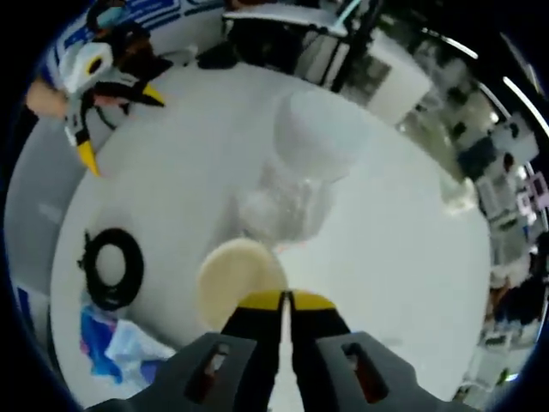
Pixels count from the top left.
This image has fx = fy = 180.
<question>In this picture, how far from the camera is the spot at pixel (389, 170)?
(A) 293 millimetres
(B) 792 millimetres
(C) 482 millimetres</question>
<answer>A</answer>
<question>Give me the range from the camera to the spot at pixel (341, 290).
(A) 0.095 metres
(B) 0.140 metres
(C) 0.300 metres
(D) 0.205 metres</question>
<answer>D</answer>
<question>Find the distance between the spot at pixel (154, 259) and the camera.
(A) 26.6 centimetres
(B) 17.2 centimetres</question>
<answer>B</answer>
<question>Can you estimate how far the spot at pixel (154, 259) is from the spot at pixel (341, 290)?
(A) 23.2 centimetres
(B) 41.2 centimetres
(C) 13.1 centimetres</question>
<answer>A</answer>
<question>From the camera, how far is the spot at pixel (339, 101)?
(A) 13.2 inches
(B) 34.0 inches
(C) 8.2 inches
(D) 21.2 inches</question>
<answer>A</answer>
